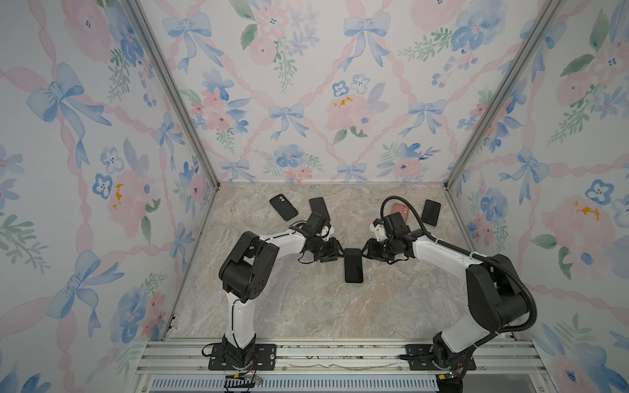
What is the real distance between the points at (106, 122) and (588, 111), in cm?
121.6
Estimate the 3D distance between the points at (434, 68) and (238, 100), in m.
0.72
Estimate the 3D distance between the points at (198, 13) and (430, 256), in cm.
96.2
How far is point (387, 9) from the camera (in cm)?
73.4
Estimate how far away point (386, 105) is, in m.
0.96
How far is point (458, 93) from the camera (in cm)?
92.1
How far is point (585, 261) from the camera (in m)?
0.62
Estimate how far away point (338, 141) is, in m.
1.09
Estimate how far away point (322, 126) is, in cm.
103.4
